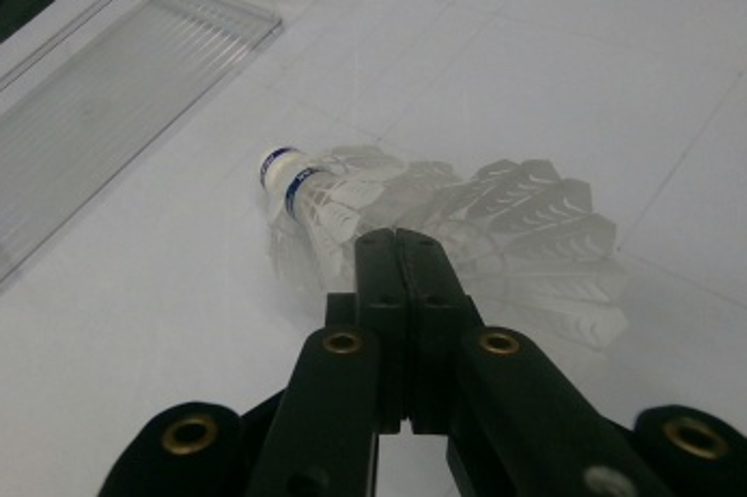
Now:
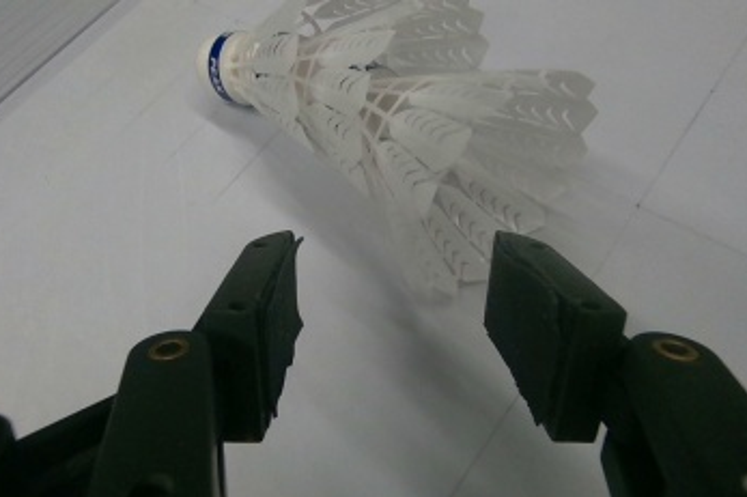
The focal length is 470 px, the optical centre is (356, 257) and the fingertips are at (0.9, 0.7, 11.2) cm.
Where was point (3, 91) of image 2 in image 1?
[123, 161]
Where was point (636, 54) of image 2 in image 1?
[618, 129]
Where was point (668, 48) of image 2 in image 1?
[646, 123]
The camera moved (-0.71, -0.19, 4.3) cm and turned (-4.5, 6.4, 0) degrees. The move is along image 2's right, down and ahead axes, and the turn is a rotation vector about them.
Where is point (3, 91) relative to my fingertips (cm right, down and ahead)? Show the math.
Same point in image 1: (123, 161)
Lens distortion: small
Without the rotation = (123, 161) rotated by (4.5, -6.4, 0) degrees = (48, 114)
Disparity in x = 48 - 3 = 45 px
Pixels from centre = 48 - 356 = -308 px
Depth = (focal length * move right - pixels from centre * move ahead) / disparity = (470 * (-0.71) - (-308) * 4.3) / 45 = (-333.7 - (-1324.4)) / 45 = 990.7 / 45 = 22.0 cm
Right of the camera: about -16.8 cm
Down from the camera: about -7.9 cm
Offset = (right, down, depth) - fingertips = (-16.8, -7.9, 22.0) - (0.9, 0.7, 11.2) = (-17.7, -8.6, 10.8) cm
Between the fingers? no
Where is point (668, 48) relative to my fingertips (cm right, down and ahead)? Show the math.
Same point in image 1: (646, 123)
Lens distortion: small
Without the rotation = (646, 123) rotated by (4.5, -6.4, 0) degrees = (584, 91)
Disparity in x = 584 - 668 = -84 px
Pixels from centre = 584 - 356 = 228 px
Depth = (focal length * move right - pixels from centre * move ahead) / disparity = (470 * (-0.71) - 228 * 4.3) / (-84) = (-333.7 - 980.4) / (-84) = -1314.1 / (-84) = 15.6 cm
Right of the camera: about 10.5 cm
Down from the camera: about -7.0 cm
Offset = (right, down, depth) - fingertips = (10.5, -7.0, 15.6) - (0.9, 0.7, 11.2) = (9.6, -7.7, 4.4) cm
Between the fingers? no
